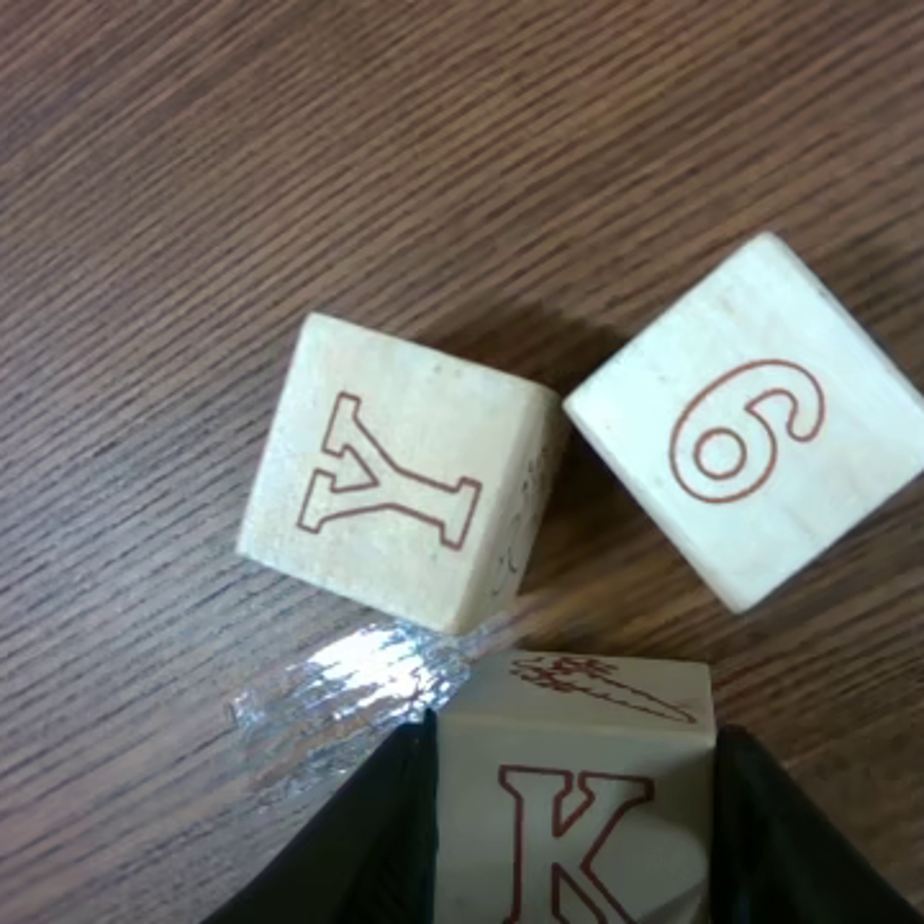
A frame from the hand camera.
How far do I need to slide sideways to line up with the numbered cube at <763, 427>?
Answer: 0.8 inches right
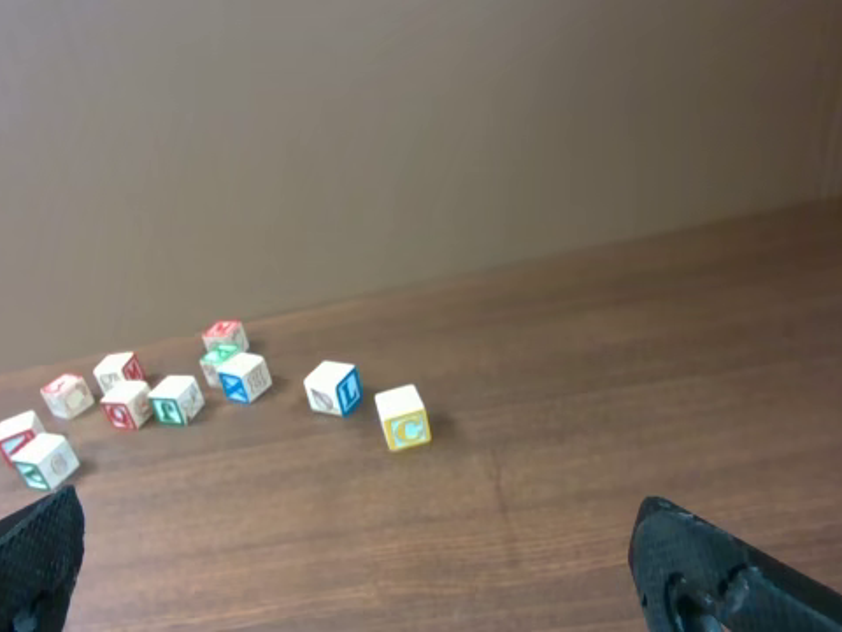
How far do I need to slide sideways to line up with the green-faced cube at <178, 395>?
[A] 5.9 inches left [B] 5.9 inches right
Answer: [A] 5.9 inches left
